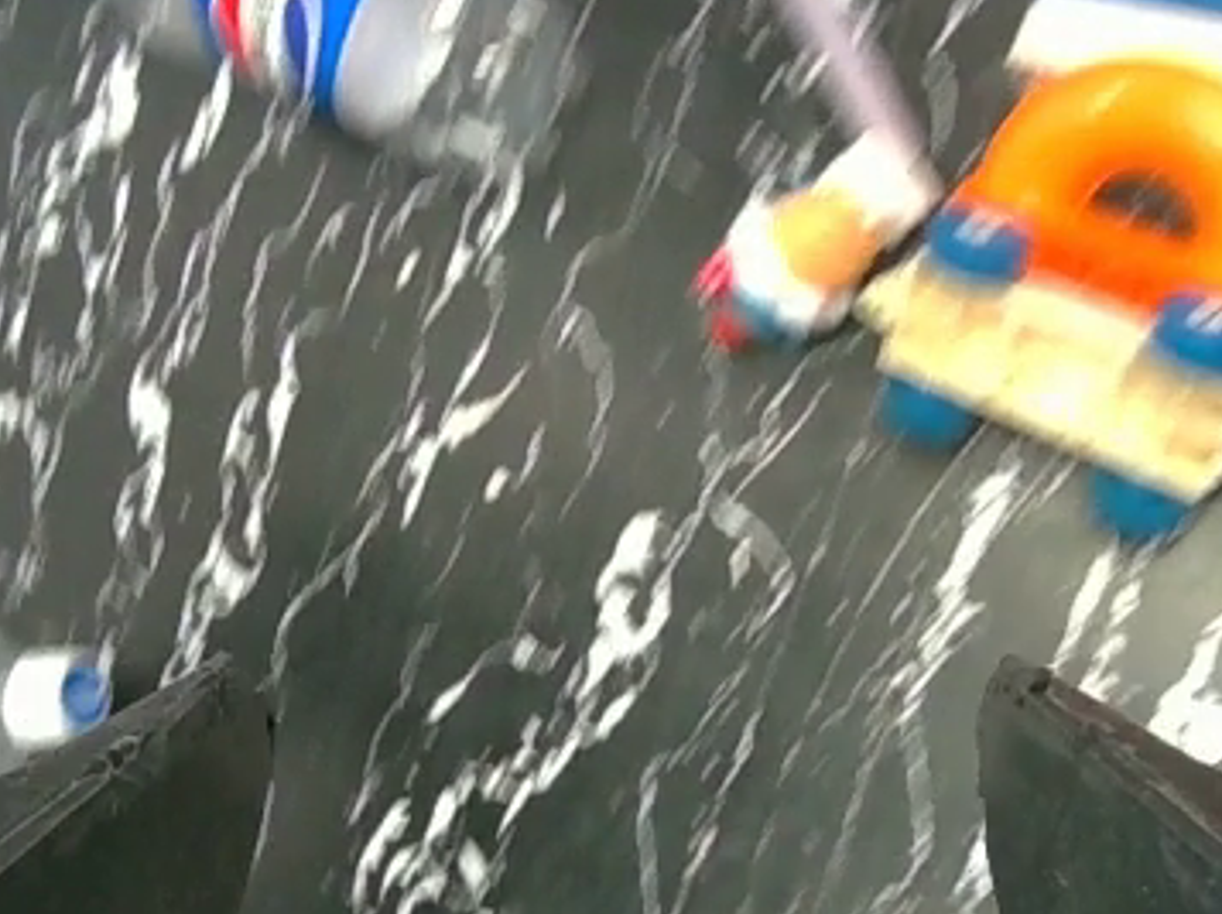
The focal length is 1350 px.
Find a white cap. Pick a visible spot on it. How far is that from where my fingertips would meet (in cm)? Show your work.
Where the fingertips would meet: pixel (618, 695), depth ≈ 14.9 cm
White cap: pixel (56, 693), depth ≈ 46.4 cm
Forward = object depth − fingertip depth = 46.4 − 14.9 = 31.5 cm
Right of the fingertips ≈ -19.8 cm
Down from the fingertips ≈ 4.1 cm
Straight-line distance = √(forward² + right² + down²) = √(31.5² + (-19.8)² + 4.1²) = 37.4 cm
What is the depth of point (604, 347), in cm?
44.6
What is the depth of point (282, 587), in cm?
47.9
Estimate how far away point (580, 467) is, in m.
0.442
